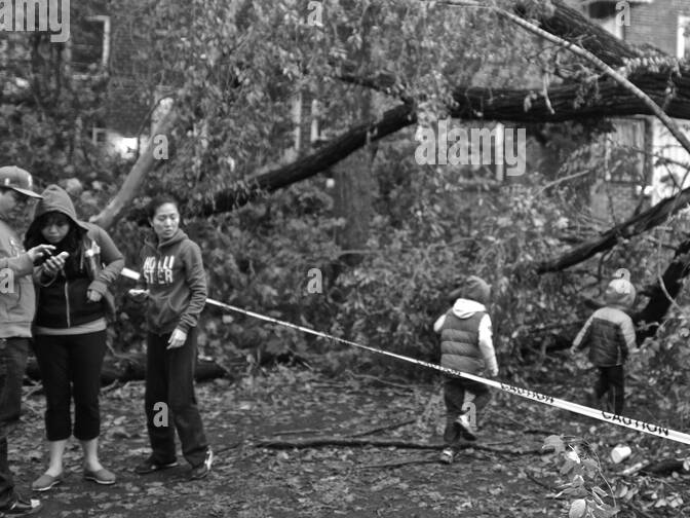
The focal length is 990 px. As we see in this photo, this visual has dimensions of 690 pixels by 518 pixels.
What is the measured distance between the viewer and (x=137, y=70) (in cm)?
937

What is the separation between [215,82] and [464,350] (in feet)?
8.62

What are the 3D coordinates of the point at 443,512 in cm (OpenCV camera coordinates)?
(54, 138, 549)

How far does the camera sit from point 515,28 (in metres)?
7.41

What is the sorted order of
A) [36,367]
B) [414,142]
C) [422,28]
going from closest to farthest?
[422,28], [36,367], [414,142]

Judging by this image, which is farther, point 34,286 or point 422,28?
point 422,28

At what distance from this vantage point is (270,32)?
6.97 metres

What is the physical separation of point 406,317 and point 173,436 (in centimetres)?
302

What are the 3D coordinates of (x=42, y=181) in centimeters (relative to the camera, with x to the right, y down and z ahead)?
(-277, -73, 956)

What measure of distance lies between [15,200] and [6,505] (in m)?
1.53

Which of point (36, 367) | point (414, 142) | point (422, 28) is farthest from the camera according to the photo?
point (414, 142)

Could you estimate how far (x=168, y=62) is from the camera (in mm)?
7792

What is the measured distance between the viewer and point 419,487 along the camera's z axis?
5936mm

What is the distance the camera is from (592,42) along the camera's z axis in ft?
25.4

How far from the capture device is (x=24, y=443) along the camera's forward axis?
6887 mm

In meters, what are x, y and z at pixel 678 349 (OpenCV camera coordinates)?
(2.18, 0.60, 6.33)

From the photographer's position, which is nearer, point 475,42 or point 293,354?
point 475,42

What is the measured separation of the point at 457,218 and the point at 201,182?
270 cm

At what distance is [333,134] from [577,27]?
3244 millimetres

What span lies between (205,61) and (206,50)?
0.08m

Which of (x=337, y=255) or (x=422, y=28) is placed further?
(x=337, y=255)

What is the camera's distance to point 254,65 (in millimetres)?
7068

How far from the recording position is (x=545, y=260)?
8422mm
